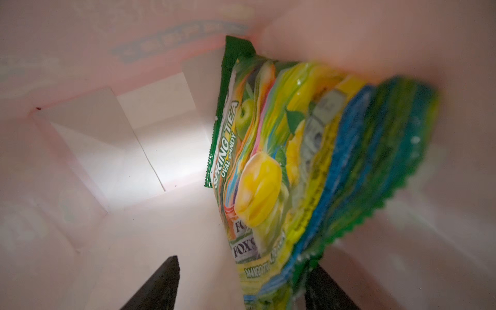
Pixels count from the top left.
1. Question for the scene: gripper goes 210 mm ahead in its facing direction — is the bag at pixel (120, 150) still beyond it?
No.
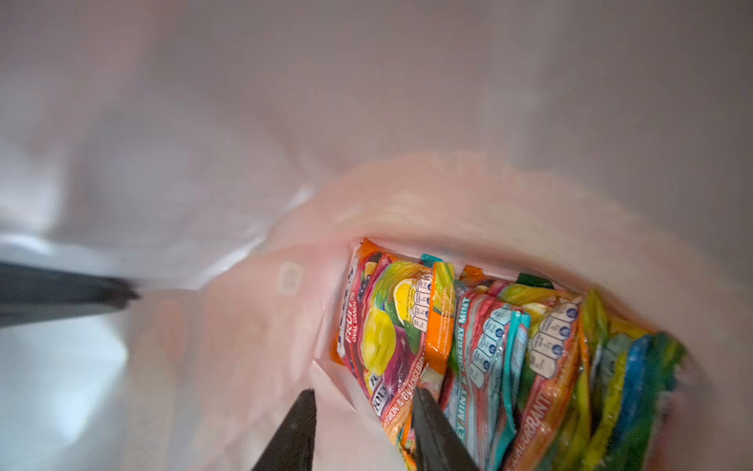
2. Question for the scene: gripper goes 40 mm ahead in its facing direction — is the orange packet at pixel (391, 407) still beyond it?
Yes.
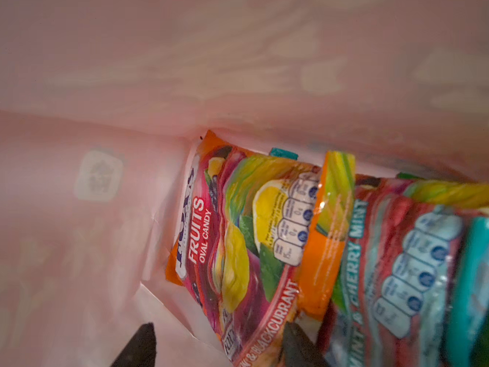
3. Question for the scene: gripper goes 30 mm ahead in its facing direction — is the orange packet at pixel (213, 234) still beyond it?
Yes.
